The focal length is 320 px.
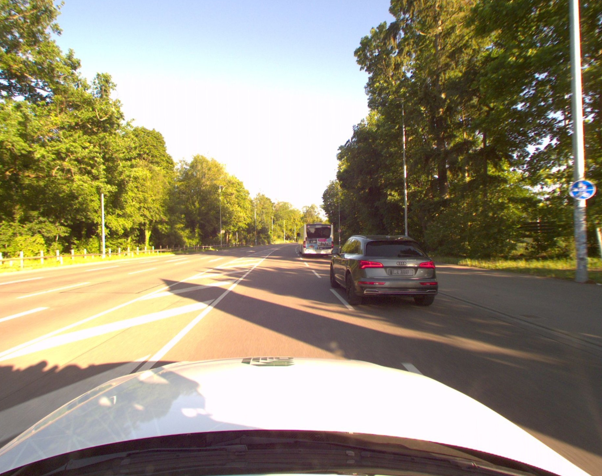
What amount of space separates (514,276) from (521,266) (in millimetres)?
2477

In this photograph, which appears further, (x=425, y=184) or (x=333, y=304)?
(x=425, y=184)

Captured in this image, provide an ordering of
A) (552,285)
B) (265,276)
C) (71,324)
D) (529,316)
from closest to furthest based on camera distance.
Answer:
1. (71,324)
2. (529,316)
3. (552,285)
4. (265,276)

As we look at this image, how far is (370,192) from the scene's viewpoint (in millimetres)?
35166

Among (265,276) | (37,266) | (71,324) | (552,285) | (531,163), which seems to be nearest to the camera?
(71,324)

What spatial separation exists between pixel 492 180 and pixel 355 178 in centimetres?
1482

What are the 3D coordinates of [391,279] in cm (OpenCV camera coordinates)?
(172, 80, 648)

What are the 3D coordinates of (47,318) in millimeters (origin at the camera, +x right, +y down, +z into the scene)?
(-5137, 1603, 5815)

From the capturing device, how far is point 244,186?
7458 centimetres

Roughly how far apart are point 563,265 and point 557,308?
28.5ft

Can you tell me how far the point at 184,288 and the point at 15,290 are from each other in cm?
536

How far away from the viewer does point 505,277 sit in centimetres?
1266

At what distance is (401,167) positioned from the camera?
31598 mm

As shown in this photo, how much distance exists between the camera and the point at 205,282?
1127 centimetres

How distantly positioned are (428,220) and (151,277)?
18.3 meters

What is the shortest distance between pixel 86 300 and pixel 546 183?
17.8m

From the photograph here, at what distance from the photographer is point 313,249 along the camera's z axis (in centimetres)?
2639

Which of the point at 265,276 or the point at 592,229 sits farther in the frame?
the point at 592,229

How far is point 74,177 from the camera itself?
18547 mm

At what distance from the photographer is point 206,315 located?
6321 mm

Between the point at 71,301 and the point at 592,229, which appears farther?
the point at 592,229

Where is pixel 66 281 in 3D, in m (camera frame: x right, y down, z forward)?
(-9.24, 1.69, 11.41)

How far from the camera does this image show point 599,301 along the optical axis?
8273 mm
